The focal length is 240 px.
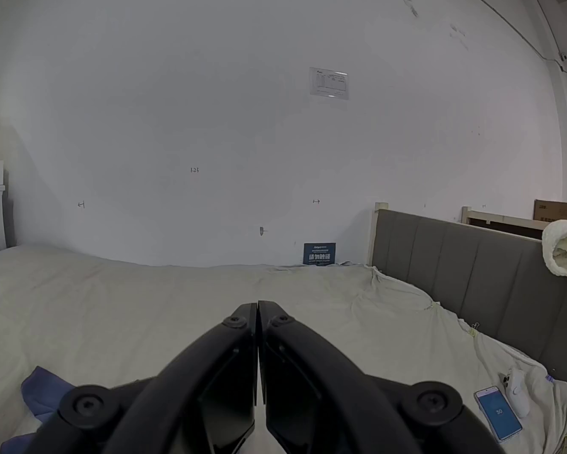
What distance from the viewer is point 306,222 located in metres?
1.238

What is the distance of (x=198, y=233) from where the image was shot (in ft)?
3.733

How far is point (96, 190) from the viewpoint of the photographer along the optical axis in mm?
992

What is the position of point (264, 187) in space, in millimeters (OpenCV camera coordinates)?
(-94, -193, 1163)

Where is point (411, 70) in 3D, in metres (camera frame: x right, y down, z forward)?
(0.859, -0.973, 1.208)

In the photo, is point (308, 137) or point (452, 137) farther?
point (452, 137)

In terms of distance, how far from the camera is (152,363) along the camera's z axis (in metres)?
0.440

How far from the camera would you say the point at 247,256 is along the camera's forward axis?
1206 mm

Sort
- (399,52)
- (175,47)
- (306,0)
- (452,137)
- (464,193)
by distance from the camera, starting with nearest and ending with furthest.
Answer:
1. (175,47)
2. (306,0)
3. (399,52)
4. (452,137)
5. (464,193)

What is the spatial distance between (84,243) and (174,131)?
0.793 meters

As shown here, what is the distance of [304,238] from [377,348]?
0.752m

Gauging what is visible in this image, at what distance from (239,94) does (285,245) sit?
0.796 metres

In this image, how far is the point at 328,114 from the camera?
1161mm

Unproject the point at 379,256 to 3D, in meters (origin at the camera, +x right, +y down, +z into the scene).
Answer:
(0.475, 0.151, 1.145)

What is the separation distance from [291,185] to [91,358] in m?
1.063

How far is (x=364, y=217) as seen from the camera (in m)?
1.298

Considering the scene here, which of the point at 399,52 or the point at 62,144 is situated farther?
the point at 399,52

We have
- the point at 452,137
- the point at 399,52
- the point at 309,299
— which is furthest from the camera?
the point at 452,137

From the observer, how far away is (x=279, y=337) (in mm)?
79

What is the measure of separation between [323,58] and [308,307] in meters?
1.228

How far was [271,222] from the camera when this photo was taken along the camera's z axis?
1203 mm

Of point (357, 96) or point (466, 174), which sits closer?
point (357, 96)

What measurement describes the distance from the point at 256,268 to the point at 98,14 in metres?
1.797
